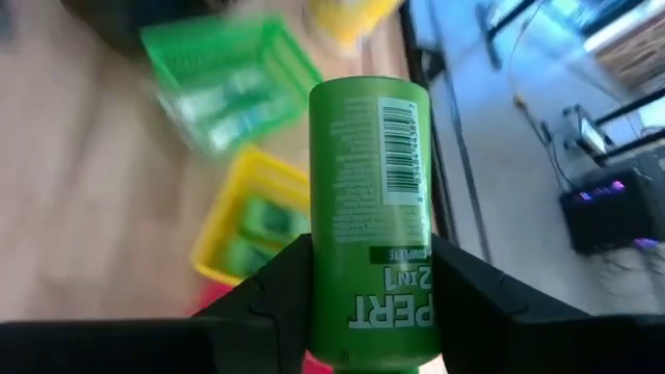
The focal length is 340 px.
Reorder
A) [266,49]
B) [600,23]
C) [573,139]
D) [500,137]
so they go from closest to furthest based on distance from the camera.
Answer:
1. [266,49]
2. [500,137]
3. [573,139]
4. [600,23]

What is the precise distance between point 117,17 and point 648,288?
307.0 cm

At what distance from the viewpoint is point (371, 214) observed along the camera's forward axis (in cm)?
8.2

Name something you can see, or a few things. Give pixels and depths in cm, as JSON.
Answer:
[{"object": "green mini bottle", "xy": [370, 212], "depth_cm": 8.2}]

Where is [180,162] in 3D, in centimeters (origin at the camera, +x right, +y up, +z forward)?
(-14.6, 2.3, 31.1)

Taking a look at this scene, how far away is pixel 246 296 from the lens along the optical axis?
65mm

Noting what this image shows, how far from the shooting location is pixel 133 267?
260 millimetres

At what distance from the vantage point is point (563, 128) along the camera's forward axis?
2758 mm

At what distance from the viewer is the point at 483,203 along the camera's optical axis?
75.59 inches

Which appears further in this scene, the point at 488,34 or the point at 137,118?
the point at 488,34

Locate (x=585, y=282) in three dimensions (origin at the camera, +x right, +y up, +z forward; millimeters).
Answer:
(1552, -595, 2122)

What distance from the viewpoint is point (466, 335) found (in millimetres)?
74

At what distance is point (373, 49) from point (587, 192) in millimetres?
2264

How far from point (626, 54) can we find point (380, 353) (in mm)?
4591

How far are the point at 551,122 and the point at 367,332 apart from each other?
3189 mm

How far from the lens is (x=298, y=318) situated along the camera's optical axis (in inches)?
2.96

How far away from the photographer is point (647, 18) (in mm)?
3166

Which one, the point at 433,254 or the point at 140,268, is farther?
the point at 140,268
